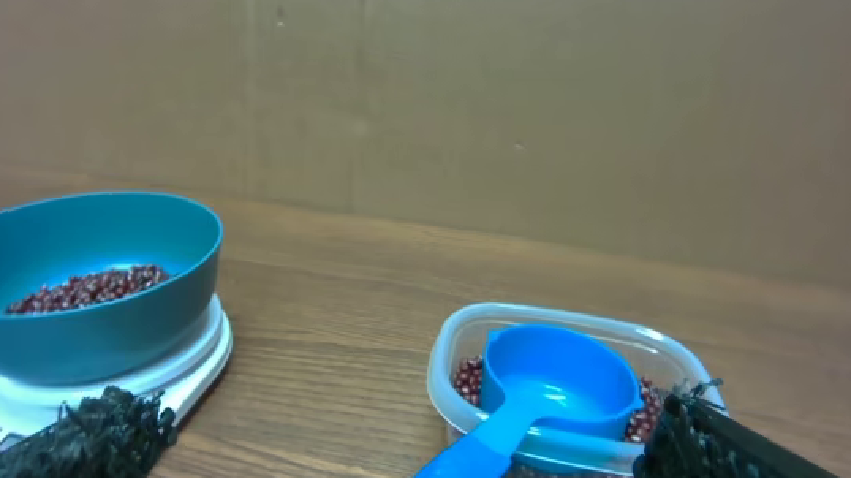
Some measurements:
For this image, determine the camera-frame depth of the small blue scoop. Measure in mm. Approximately 330 millimeters.
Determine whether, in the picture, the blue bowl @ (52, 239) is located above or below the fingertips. In the picture, the blue bowl @ (52, 239) is above the fingertips.
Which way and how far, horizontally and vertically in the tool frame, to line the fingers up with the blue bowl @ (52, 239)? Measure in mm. Move 265 millimeters to the left and 92 millimeters down.
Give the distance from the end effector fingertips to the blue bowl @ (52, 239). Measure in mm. Around 386 millimeters, I'd say.
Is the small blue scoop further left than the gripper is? No
